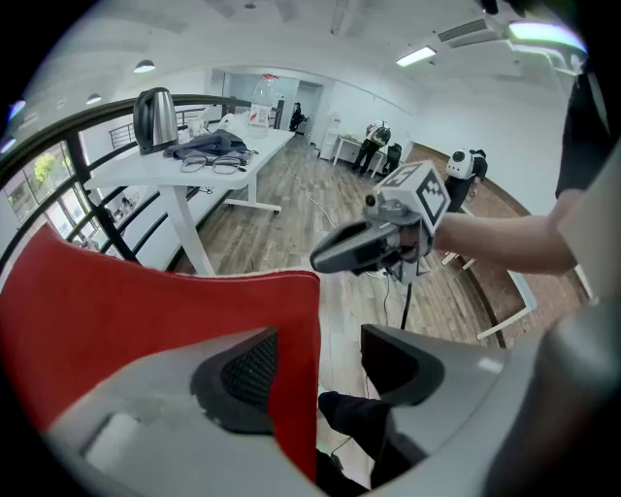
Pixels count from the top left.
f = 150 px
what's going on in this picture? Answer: a gripper is over a red cloth in a bright room with wooden floors, with another hand-held device nearby, white tables and a few people in the background.
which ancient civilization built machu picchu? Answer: machu picchu was built by the inca.
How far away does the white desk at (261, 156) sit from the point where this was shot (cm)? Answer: Around 34.1 centimeters.
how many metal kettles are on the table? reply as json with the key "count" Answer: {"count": 1}
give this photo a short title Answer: gripper over red cloth in a bright office
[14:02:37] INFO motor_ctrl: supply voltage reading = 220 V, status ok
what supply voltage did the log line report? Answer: it reported a supply voltage of 220 V.
